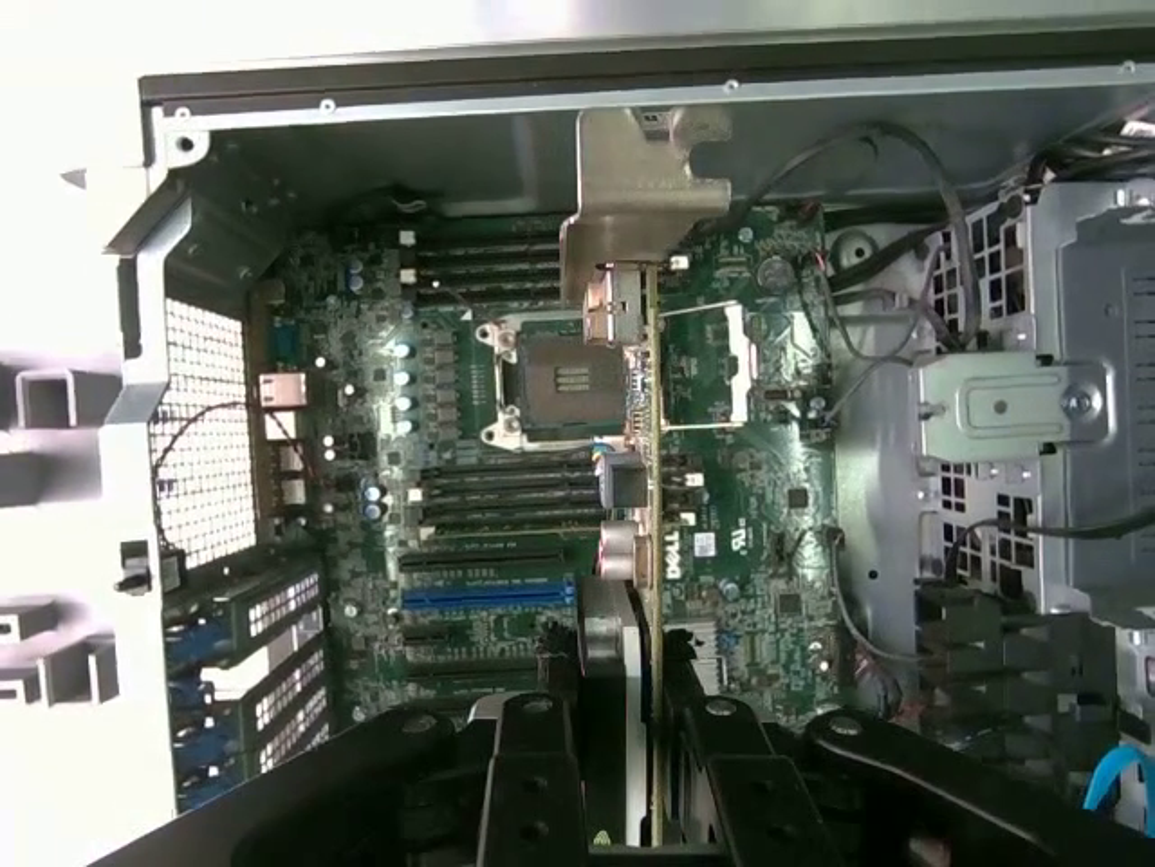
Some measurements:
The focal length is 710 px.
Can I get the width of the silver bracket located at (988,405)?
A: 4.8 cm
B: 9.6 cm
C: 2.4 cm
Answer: A
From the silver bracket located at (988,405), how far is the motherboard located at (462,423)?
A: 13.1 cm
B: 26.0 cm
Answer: B
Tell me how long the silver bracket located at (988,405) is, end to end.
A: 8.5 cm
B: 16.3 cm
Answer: A
